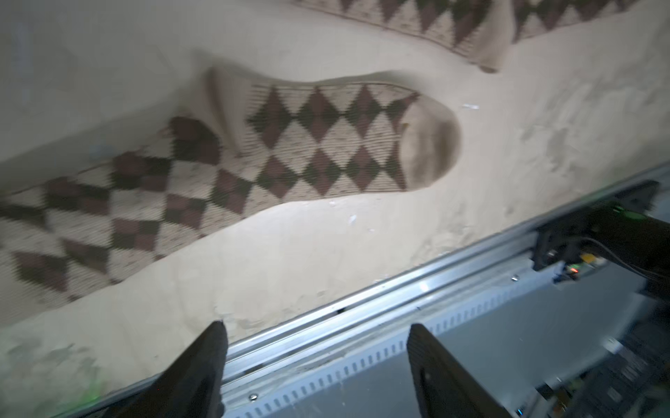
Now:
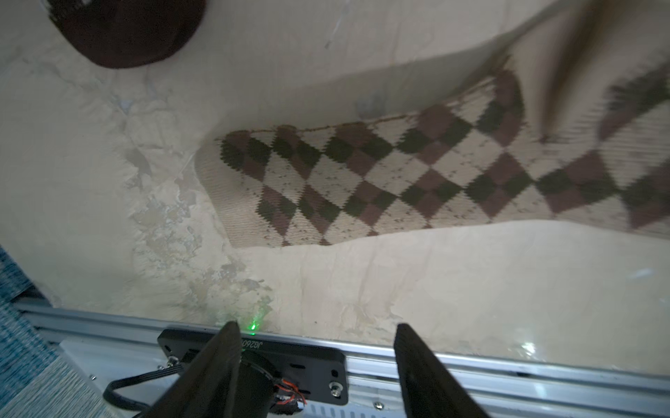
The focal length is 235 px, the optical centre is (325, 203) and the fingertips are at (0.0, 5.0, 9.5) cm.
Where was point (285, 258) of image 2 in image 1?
[86, 310]
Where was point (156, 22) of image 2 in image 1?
out of view
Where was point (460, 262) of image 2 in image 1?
[245, 252]
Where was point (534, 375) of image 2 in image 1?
[347, 307]
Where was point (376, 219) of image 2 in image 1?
[153, 244]
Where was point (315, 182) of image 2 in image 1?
[64, 233]
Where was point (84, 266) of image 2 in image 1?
out of view
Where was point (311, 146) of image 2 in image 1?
[26, 206]
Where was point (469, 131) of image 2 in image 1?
[171, 163]
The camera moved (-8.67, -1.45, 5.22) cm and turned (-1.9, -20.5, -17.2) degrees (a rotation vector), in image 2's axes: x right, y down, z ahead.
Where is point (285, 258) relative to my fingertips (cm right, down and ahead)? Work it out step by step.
In image 1: (86, 310)
Lens distortion: small
Without the rotation = (86, 310) rotated by (1.9, 20.5, 17.2) degrees = (203, 231)
Parallax in x = 203 - 285 = -82 px
Pixels from centre = 203 - 325 = -122 px
Depth = (focal length * move right - pixels from centre * move ahead) / parallax = (235 * (-8.67) - (-122) * 5.22) / (-82) = (-2037.45 - (-636.84)) / (-82) = -1400.61 / (-82) = 17.1 cm
Right of the camera ~ -2.9 cm
Down from the camera ~ 3.7 cm
From the fingertips = (right, down, depth) - fingertips = (-2.9, 3.7, 17.1) - (0.0, 5.0, 9.5) = (-2.9, -1.3, 7.6) cm
Between the fingers? no
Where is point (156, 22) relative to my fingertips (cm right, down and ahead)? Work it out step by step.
In image 1: out of view, so can't triangulate
Depth by eye ~ 9.9 cm
Right of the camera ~ -7.1 cm
Down from the camera ~ -7.2 cm
From the fingertips = (right, down, depth) - fingertips = (-7.1, -7.2, 9.9) - (0.0, 5.0, 9.5) = (-7.1, -12.2, 0.4) cm
Between the fingers? no
